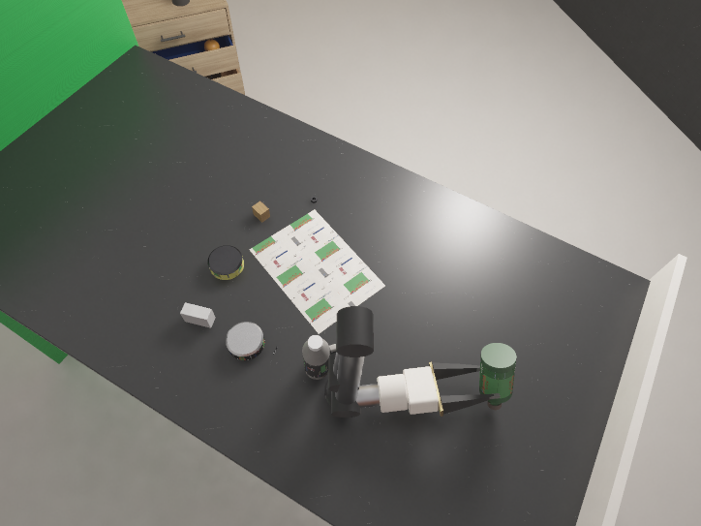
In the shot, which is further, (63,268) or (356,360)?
(63,268)

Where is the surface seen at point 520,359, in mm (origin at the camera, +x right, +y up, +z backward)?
(400, -228, -1190)

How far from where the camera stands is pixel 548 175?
270.2 cm

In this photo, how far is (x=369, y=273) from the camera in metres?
1.29

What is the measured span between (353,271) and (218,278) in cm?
33.8

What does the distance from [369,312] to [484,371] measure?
33.9 cm

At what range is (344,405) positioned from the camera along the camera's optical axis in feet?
3.40

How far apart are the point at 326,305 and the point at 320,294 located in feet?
0.11

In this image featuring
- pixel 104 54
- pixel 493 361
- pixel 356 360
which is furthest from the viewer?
pixel 104 54

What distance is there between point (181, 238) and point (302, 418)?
568 mm

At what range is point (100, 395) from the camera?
6.725 feet

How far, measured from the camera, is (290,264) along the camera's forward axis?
1300mm

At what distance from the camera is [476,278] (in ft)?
4.26

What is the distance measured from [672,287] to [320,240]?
849 millimetres

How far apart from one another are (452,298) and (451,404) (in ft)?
1.04

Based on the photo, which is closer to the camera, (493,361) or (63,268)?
(493,361)

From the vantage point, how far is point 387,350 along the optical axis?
3.913 ft

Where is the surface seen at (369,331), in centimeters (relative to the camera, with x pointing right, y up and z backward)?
(3.0, -11.0, -81.2)

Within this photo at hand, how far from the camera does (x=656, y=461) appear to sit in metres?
1.98

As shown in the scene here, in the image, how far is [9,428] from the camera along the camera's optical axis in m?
1.98

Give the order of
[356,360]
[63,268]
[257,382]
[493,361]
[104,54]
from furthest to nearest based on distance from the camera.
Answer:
1. [104,54]
2. [63,268]
3. [257,382]
4. [493,361]
5. [356,360]

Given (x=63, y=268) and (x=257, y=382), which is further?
(x=63, y=268)

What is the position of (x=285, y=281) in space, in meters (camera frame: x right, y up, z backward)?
(-0.163, -0.046, -1.276)
